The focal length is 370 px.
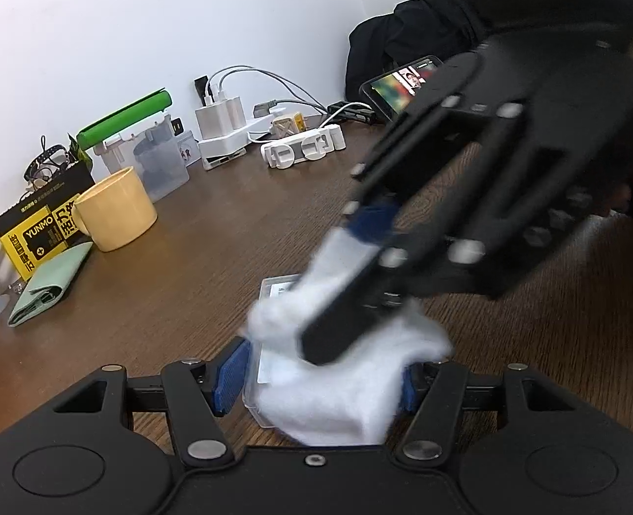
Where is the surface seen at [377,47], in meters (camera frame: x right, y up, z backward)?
(0.191, 0.655, -1.001)

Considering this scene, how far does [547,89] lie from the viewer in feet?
0.28

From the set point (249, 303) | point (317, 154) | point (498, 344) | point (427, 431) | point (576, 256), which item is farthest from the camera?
point (317, 154)

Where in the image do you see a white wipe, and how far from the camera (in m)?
[345, 393], 0.120 m

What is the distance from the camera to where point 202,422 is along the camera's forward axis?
7.0 centimetres

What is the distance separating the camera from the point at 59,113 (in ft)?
1.73

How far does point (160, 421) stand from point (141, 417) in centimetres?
1.3

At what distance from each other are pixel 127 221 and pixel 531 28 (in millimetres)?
452

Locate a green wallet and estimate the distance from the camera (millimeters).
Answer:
(50, 290), 347 millimeters

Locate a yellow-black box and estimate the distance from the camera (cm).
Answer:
[35, 235], 46.6 cm

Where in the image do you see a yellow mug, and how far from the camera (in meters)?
(116, 211), 0.405 meters

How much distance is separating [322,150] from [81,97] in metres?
0.50

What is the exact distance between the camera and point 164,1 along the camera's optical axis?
2.043 feet

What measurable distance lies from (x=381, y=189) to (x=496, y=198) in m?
0.07

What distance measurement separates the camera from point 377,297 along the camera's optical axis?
0.383 ft

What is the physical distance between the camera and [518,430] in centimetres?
6.1

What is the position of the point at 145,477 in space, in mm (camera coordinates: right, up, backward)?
(-29, -38, -49)

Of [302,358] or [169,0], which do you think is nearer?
[302,358]

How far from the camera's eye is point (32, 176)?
0.49 m

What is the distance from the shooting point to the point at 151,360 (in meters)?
0.22

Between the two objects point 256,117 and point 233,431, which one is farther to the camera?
point 256,117

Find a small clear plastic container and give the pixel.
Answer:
(274, 292)

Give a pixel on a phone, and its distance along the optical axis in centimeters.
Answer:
(399, 85), 41.3 centimeters
